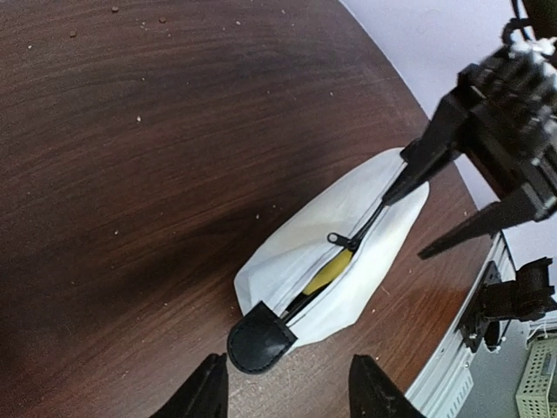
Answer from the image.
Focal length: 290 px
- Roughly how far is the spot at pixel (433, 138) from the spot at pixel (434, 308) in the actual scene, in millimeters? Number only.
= 303
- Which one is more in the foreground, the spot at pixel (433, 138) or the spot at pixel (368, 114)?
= spot at pixel (433, 138)
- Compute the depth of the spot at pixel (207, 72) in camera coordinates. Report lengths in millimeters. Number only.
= 303
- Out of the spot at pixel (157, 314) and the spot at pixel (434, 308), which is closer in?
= spot at pixel (157, 314)
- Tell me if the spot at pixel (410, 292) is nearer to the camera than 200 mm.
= No.
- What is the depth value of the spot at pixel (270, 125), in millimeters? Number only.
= 321
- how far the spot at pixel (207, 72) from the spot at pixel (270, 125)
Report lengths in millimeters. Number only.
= 98
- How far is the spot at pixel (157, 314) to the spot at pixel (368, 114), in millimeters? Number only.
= 391
